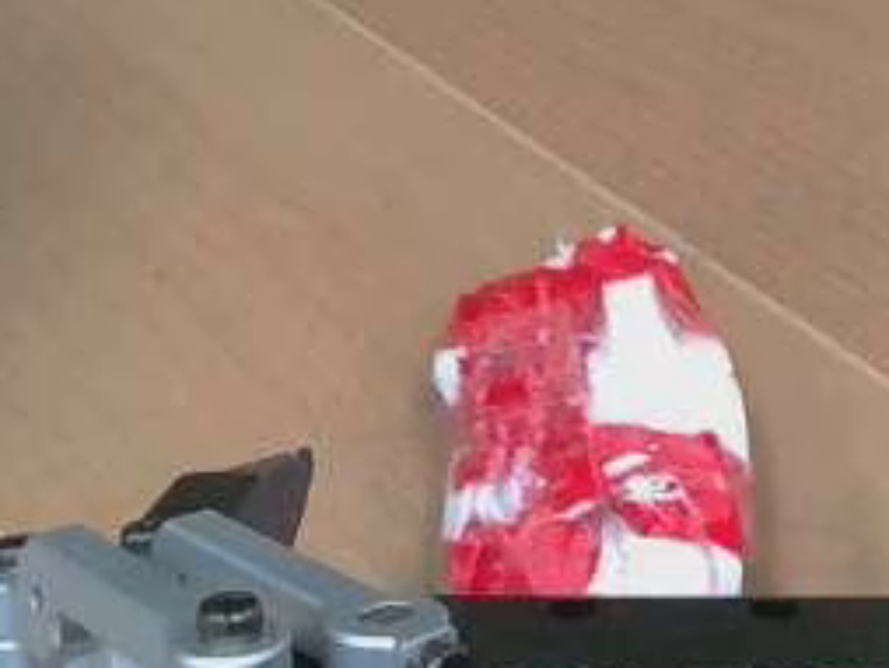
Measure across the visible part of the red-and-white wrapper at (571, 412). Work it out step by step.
True span ≈ 5.4 cm
Endpoints: (449, 412), (747, 412)
Span in pixels = 747 − 449 = 298 px
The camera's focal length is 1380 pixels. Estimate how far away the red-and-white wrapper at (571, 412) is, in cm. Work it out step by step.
Depth = focal length × true span ÷ span in pixels = 1380 × 5.4 ÷ 298 = 25.0 cm
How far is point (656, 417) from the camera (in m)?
0.24
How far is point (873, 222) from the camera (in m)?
0.29
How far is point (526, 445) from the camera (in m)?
0.24
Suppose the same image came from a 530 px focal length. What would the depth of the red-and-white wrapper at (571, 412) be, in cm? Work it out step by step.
Depth = focal length × true span ÷ span in pixels = 530 × 5.4 ÷ 298 = 9.6 cm
